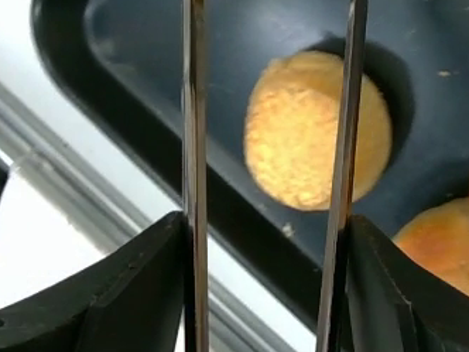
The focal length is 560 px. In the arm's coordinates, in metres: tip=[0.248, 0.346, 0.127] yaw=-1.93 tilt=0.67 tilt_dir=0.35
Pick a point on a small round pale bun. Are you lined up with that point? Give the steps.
Small round pale bun: at (295, 99)
Spot straight below the gripper: (366, 137)
Gap right in the image ≈ -0.026 m
Gap up in the image ≈ 0.014 m
Image right, in the arm's axes = (cos(yaw), sin(yaw)) = (cos(-1.93), sin(-1.93)) = (-0.352, -0.936)
Image up, in the arm's axes = (-sin(yaw), cos(yaw)) = (0.936, -0.352)
Move = gap right * image right + gap up * image up = -0.026 * (-0.352, -0.936) + 0.014 * (0.936, -0.352) = (0.022, 0.019) m
Goal = tip + move = (0.248, 0.346) + (0.022, 0.019) = (0.270, 0.365) m
Length of the move = sqrt(0.022^2 + 0.019^2) = 0.029 m
Lined up (within 0.02 m)? 0.029 >= 0.02, so no
